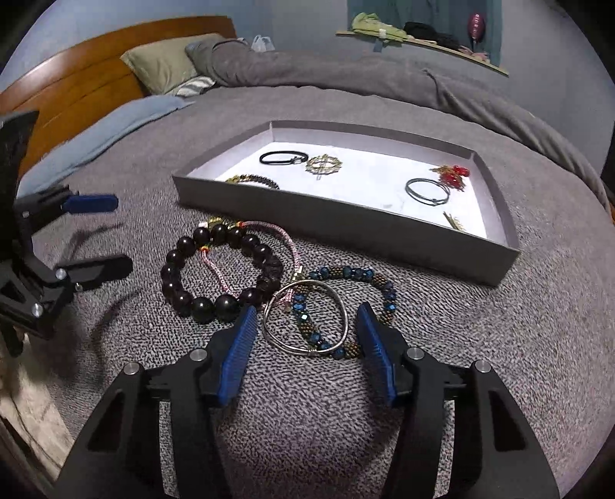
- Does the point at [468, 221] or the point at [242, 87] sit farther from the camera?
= point at [242, 87]
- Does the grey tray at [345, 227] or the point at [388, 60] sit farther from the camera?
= point at [388, 60]
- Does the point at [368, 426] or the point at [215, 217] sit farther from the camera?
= point at [215, 217]
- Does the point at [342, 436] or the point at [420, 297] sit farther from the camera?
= point at [420, 297]
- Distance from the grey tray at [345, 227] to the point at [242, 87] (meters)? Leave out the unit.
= 0.944
